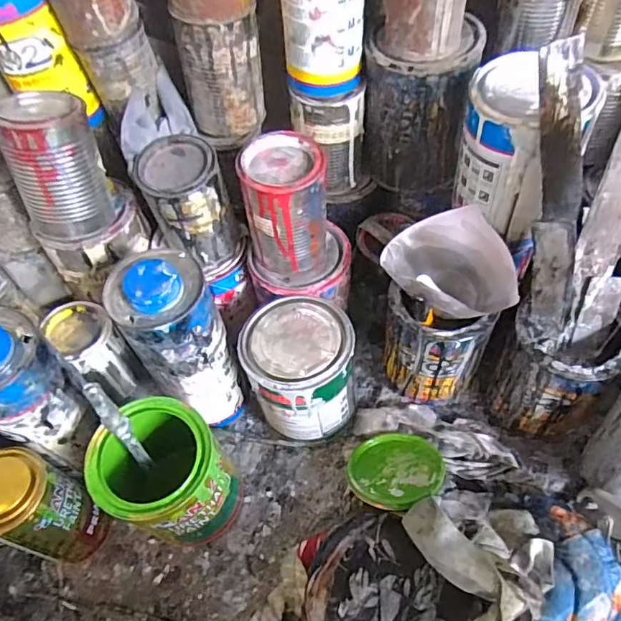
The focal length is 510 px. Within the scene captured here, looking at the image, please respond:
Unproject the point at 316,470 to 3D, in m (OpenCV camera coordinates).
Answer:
(0.008, 0.174, 0.524)

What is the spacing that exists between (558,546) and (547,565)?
0.019 m

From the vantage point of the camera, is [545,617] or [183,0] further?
[183,0]

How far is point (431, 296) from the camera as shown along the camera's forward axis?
1.456 ft

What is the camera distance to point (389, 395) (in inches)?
22.34

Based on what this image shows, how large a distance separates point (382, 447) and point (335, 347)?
0.132 meters

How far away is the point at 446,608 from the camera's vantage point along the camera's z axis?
0.396 meters

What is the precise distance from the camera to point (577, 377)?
1.418 ft

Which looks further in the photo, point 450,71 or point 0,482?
point 450,71

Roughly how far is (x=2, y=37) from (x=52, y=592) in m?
0.503

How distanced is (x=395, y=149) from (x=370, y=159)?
5.0 cm

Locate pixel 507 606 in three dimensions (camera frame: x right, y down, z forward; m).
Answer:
(0.149, 0.225, 0.354)

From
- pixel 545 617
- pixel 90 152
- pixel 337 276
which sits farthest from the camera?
pixel 337 276

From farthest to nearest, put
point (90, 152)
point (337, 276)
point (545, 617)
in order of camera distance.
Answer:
point (337, 276) → point (90, 152) → point (545, 617)

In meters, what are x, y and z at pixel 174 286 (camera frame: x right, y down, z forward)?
(-0.109, -0.015, 0.424)

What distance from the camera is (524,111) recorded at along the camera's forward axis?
42.1 centimetres

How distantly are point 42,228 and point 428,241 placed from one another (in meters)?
0.360

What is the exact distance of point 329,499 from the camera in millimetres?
505

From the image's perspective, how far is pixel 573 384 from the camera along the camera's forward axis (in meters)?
0.434

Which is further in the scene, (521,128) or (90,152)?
(90,152)

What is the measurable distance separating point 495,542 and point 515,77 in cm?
39.5

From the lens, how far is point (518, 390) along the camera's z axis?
1.590 feet

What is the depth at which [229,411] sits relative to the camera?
54.5cm
